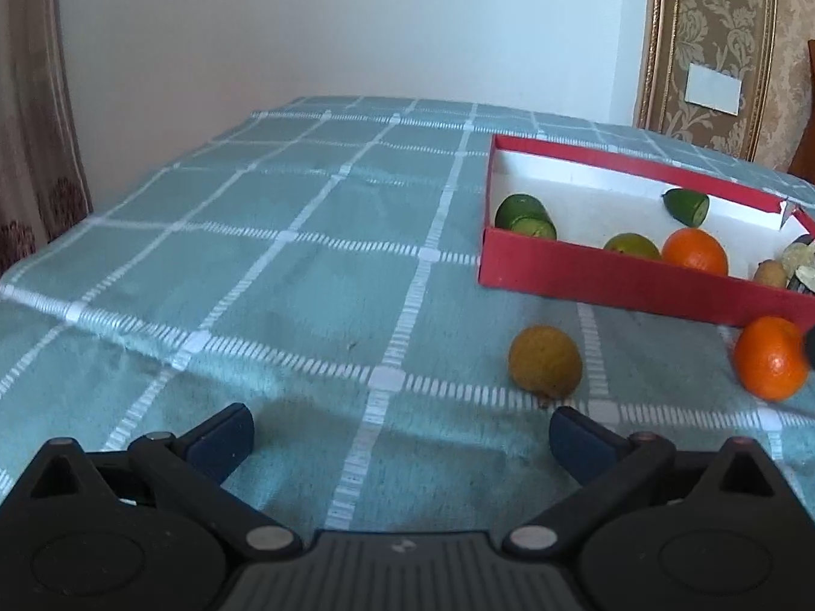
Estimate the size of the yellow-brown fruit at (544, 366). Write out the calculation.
Real size: about 2.6 cm
Edge pixels: (534, 393), (558, 329)
Size in the image = sqrt((558 - 534)^2 + (393 - 329)^2) = 68 px
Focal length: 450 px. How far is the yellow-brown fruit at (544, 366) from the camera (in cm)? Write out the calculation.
Depth = focal length * real size / size in the image = 450 * 2.6 / 68 = 17.2 cm
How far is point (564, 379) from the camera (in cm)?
15.7
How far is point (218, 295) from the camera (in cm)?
21.6
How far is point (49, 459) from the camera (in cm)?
7.0
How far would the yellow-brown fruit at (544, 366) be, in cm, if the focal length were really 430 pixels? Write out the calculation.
Depth = focal length * real size / size in the image = 430 * 2.6 / 68 = 16.4 cm
